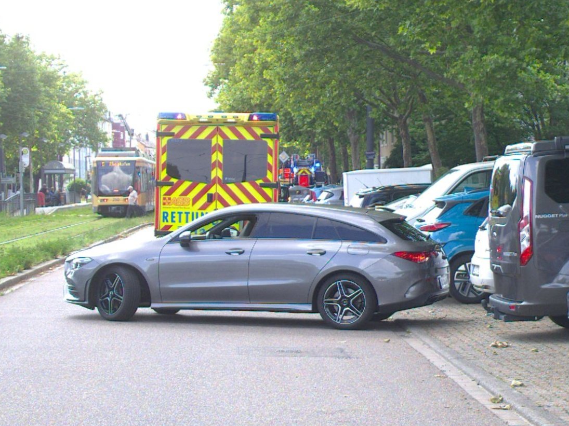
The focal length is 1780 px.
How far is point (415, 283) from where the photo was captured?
20.2m

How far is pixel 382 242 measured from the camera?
67.0 feet

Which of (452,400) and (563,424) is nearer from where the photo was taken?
(563,424)

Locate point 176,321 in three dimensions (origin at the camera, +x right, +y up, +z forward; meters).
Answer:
(-1.28, -1.28, 21.14)

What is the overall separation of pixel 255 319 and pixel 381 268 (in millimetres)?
2025

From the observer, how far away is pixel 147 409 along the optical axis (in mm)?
12606

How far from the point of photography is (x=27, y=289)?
26.9 metres

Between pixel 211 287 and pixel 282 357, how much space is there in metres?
4.26

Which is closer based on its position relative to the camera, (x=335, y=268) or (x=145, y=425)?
(x=145, y=425)

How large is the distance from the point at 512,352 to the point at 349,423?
5363mm

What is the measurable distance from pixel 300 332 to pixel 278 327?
2.63 feet

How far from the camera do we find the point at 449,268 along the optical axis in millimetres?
20451

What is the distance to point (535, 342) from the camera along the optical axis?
18138 millimetres

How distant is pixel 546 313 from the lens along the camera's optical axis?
58.1 ft

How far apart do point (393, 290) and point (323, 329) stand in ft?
2.98

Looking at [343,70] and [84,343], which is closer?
[84,343]

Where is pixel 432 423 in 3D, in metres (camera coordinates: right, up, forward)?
(1.00, -1.42, 12.04)

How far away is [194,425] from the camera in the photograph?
1192cm

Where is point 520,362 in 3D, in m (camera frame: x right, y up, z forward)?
(2.16, -1.36, 16.22)

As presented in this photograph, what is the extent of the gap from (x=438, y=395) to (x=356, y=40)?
4595 cm

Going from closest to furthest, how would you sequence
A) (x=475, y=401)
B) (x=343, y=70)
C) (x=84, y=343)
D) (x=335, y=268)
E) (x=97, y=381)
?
(x=475, y=401) < (x=97, y=381) < (x=84, y=343) < (x=335, y=268) < (x=343, y=70)

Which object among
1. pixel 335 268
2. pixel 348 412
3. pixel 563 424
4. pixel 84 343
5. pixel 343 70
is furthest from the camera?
pixel 343 70

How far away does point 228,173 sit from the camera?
1231 inches
